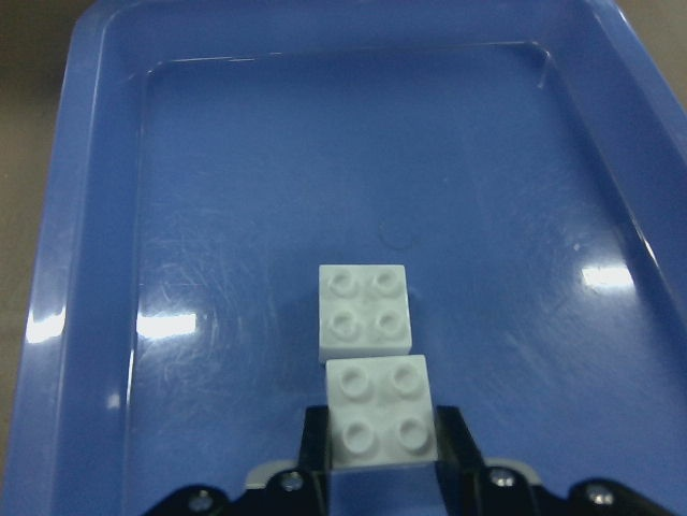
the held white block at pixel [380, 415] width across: 3 centimeters
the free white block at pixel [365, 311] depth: 18 centimeters
